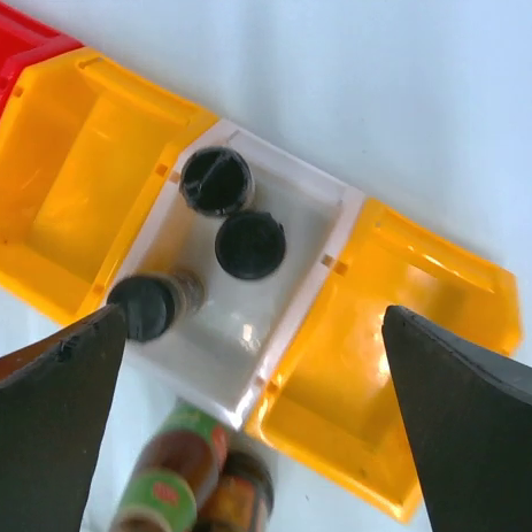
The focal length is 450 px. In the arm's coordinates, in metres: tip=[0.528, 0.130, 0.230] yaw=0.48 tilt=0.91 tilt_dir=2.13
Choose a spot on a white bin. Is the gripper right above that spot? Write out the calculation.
White bin: at (292, 167)
Where the gripper would land: (283, 288)
Error right in the picture ≈ 0.008 m
Error up in the picture ≈ 0.088 m
Picture right, in the arm's axes = (cos(yaw), sin(yaw)) = (cos(0.48), sin(0.48)) = (0.887, 0.462)
Picture up, in the arm's axes = (-sin(yaw), cos(yaw)) = (-0.462, 0.887)
Move = error right × picture right + error up × picture up = 0.008 × (0.887, 0.462) + 0.088 × (-0.462, 0.887) = (-0.034, 0.082) m
Goal = tip + move = (0.528, 0.130) + (-0.034, 0.082) = (0.494, 0.212) m
Length of the move = √((-0.034)² + 0.082²) = 0.089 m
Lined up (within 0.02 m)? 0.089 ≥ 0.02, so no
